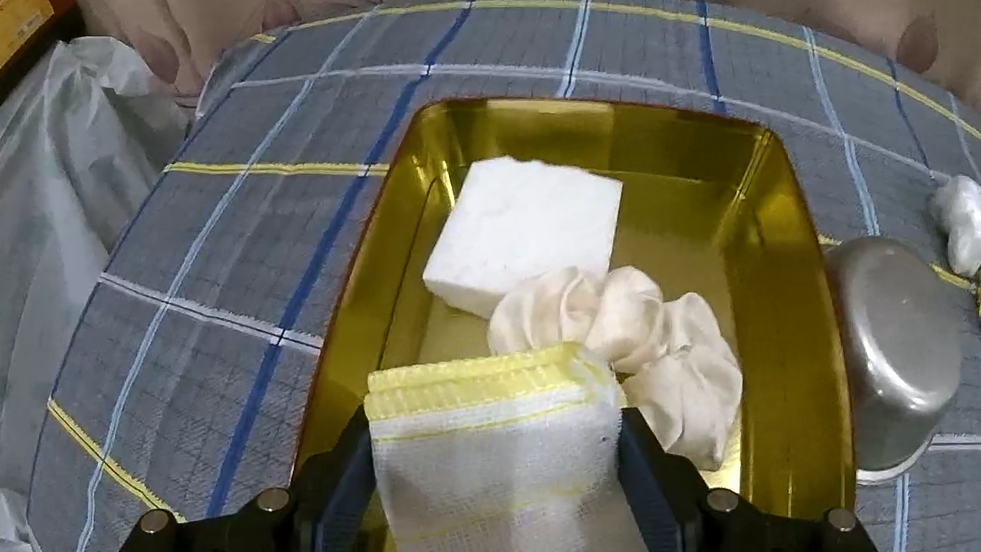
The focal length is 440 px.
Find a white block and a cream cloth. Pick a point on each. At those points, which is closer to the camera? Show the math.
White block: pixel (522, 220), depth ~ 17.4 cm
Cream cloth: pixel (683, 387), depth ~ 12.4 cm
Depths: 12.4 < 17.4
Answer: cream cloth
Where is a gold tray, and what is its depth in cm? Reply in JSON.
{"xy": [715, 217], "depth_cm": 19.8}
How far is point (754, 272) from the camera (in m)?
0.179
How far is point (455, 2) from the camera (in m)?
0.336
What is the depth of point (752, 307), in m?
0.172
